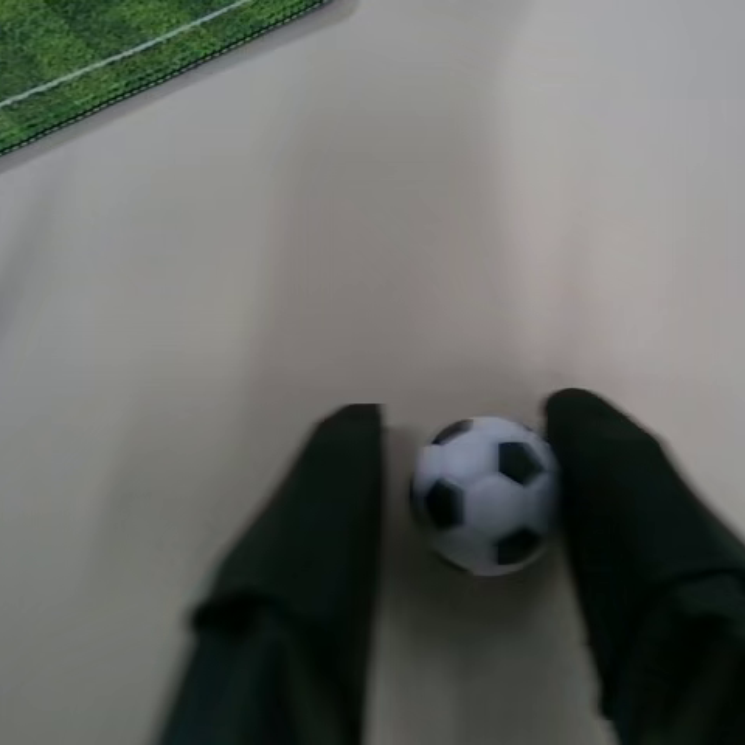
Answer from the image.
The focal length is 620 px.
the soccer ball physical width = 20 mm
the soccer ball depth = 79 mm
